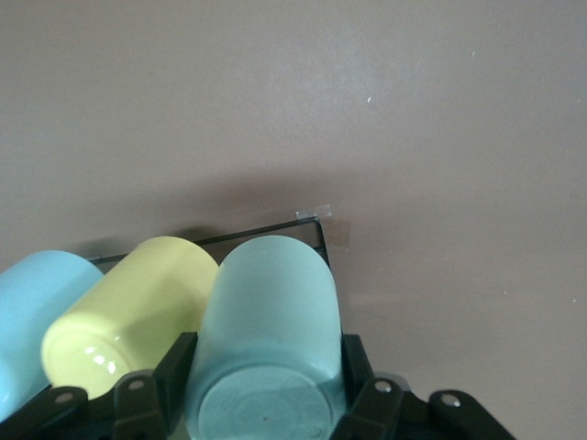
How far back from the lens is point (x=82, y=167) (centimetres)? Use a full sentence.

Point (x=82, y=167) sits 30.0 cm from the camera.

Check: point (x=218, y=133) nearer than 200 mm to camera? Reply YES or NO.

NO

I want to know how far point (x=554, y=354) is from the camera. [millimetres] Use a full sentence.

The depth of point (x=554, y=354) is 347 mm.

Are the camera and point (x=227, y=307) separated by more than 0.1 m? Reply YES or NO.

YES

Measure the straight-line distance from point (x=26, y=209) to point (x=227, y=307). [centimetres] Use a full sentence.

The 3D distance between point (x=26, y=209) and point (x=227, y=307) comes to 26.2 cm.

